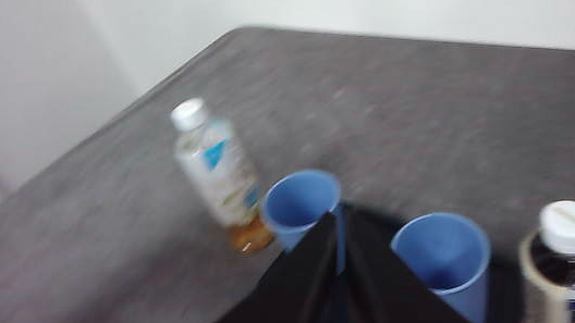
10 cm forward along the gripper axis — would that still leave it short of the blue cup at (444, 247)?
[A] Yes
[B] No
A
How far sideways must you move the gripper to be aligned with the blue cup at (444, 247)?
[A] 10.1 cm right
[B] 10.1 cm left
A
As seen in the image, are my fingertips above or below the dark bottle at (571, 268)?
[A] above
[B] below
A
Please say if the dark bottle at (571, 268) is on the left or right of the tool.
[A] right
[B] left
A
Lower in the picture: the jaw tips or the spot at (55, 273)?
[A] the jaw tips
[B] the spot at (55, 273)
B
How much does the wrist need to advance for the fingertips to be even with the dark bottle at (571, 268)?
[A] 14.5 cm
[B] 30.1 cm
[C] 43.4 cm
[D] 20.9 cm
A
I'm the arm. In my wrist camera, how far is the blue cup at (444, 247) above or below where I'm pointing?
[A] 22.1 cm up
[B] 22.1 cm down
B
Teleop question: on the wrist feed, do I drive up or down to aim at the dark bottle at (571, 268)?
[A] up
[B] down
B
